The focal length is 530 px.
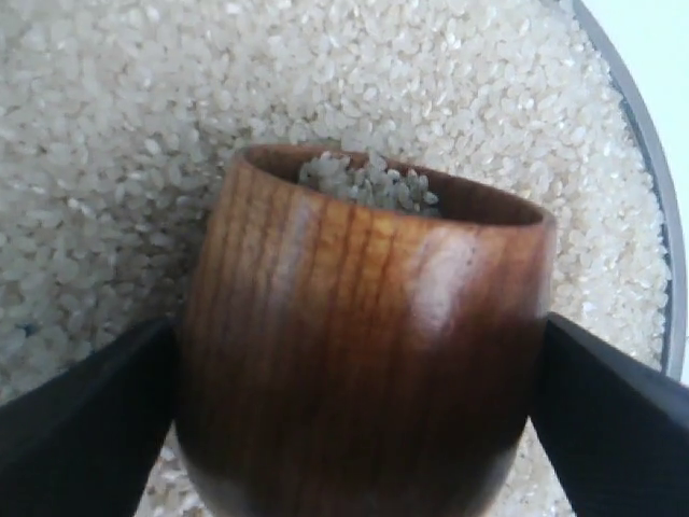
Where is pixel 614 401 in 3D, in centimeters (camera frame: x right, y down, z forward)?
(4.2, 2.5, 8.3)

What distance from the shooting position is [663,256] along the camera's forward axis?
0.557 feet

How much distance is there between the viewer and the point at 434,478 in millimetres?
84

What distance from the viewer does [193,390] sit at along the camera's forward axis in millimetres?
94

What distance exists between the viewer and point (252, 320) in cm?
8.4

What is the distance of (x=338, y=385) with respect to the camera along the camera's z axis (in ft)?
0.262

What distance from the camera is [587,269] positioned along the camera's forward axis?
0.160 meters

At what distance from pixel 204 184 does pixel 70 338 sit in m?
0.043

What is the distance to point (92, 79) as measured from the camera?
116 millimetres

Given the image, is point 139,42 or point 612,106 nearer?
point 139,42

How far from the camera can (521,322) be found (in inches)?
3.54

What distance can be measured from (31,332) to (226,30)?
0.084 meters

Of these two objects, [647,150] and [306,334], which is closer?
[306,334]

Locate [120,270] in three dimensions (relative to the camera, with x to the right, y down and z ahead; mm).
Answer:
(-48, 7, 115)

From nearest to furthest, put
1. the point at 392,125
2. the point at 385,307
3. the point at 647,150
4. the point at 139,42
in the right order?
1. the point at 385,307
2. the point at 139,42
3. the point at 392,125
4. the point at 647,150

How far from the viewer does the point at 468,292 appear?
82 mm

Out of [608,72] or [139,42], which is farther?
[608,72]

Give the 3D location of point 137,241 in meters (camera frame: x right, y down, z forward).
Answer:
(-0.045, 0.001, 0.117)

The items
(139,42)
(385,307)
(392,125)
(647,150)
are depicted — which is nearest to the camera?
(385,307)

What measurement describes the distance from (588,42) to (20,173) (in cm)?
16.1

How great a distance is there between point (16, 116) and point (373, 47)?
0.288 feet

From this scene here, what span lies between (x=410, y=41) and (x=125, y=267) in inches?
3.79

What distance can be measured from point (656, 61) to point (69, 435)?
0.774 ft
